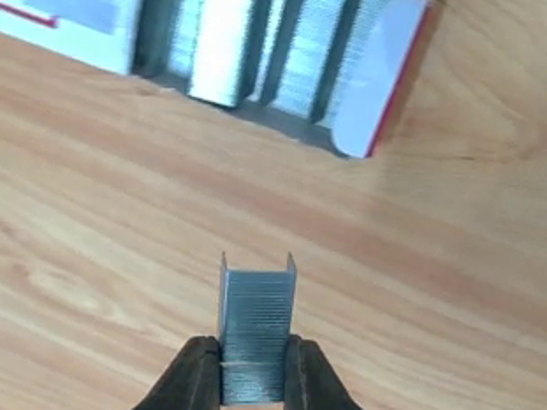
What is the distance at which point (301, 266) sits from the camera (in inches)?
8.03

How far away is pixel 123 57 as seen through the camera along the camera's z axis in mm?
183

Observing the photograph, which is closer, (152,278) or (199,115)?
(199,115)

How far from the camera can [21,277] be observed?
0.234 m

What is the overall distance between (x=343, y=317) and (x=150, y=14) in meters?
0.093

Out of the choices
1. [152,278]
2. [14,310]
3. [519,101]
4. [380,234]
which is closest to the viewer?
[519,101]

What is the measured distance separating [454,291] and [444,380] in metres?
0.028

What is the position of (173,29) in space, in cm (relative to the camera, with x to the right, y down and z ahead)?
(-2.4, -4.1, 18.2)

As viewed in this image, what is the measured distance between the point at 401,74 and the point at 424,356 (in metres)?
0.078

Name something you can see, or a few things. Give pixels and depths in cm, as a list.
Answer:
- short staple strip (255, 328): 13.3 cm

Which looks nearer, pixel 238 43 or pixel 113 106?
pixel 238 43

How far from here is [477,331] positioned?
19.6 centimetres

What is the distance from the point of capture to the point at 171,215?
0.689 ft

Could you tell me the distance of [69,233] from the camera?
22.2 centimetres

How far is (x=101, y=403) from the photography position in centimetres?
24.4

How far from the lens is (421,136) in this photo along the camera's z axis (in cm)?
18.2

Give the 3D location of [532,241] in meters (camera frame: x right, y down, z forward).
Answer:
(0.062, 0.009, 0.183)

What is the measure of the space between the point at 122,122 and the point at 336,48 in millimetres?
64
